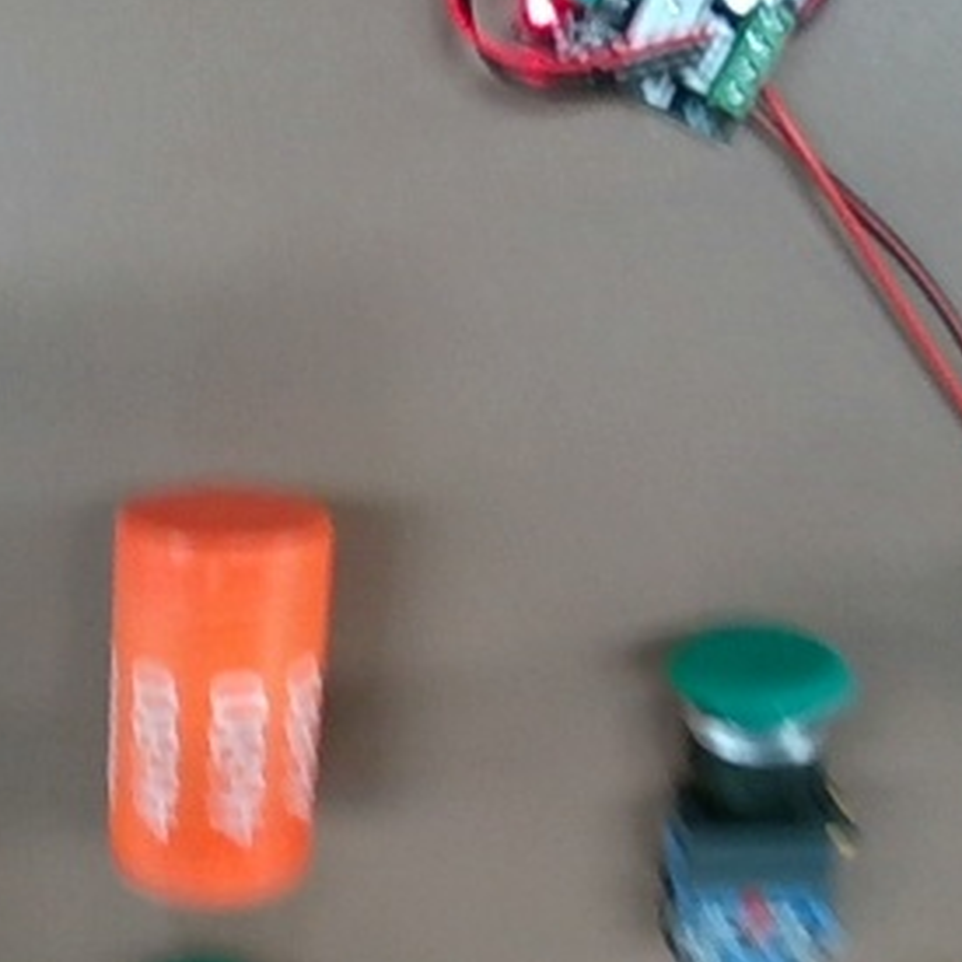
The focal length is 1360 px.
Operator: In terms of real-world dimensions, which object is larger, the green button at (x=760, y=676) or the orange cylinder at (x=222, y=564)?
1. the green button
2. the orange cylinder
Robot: 2. the orange cylinder
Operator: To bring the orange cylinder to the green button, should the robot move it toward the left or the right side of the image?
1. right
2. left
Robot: 1. right
